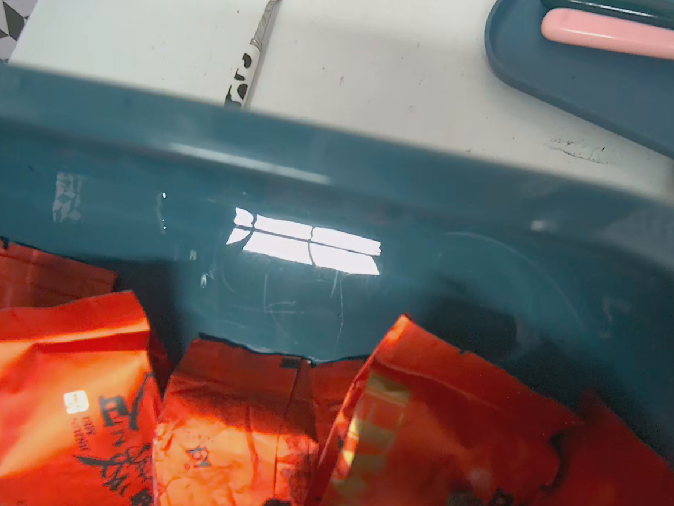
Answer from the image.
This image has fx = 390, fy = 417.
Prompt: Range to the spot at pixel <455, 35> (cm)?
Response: 26.8

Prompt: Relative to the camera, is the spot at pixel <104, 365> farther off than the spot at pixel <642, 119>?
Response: No.

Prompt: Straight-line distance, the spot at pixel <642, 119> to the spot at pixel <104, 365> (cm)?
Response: 27.9

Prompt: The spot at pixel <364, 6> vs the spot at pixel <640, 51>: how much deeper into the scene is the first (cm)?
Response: 6.9

